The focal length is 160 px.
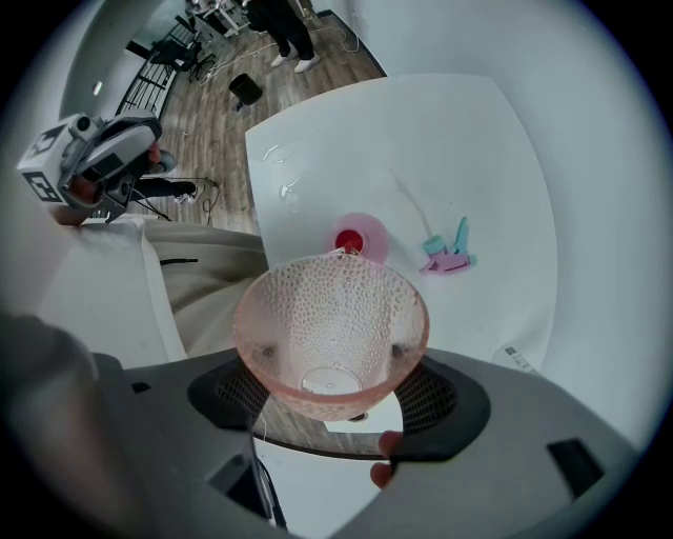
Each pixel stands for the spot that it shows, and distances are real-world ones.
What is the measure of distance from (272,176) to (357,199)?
172mm

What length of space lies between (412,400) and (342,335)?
58 mm

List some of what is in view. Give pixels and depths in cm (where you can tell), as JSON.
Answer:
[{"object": "clear pink dimpled cup", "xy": [332, 325]}, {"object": "white table", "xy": [420, 147], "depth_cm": 21.2}, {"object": "small round pink container", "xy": [361, 245]}]

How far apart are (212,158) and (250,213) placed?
0.89 metres

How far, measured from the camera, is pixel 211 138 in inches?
47.42

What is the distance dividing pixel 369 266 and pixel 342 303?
0.03m

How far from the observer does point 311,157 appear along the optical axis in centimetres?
25.6

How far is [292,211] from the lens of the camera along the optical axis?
276 mm

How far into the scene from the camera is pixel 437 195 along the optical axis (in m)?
0.22

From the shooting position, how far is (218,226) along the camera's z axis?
4.296 feet

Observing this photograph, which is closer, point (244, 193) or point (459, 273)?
point (459, 273)

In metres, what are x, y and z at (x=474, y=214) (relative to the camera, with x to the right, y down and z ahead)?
(0.232, -0.087, 0.205)

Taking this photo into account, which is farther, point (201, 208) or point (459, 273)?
point (201, 208)

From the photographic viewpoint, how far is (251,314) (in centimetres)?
7.0

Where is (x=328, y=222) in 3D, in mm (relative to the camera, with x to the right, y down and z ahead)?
(-9, -76, 265)

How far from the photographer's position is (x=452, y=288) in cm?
23.0

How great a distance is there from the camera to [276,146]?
267mm

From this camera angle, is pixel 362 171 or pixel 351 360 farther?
pixel 362 171
